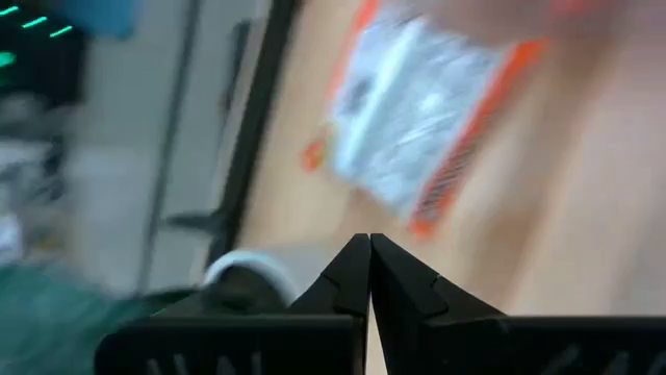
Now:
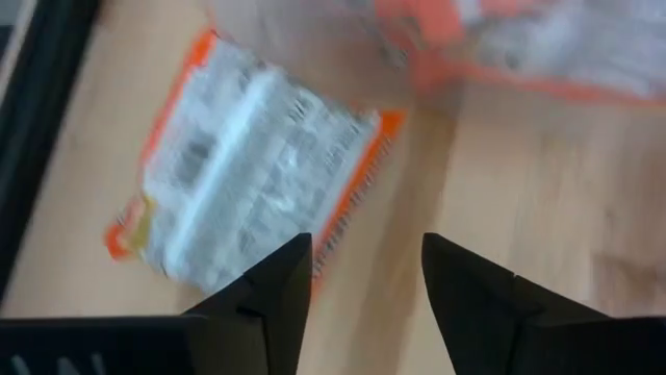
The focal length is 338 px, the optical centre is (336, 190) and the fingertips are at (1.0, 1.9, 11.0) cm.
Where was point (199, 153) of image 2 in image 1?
[364, 88]
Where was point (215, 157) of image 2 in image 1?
[376, 88]
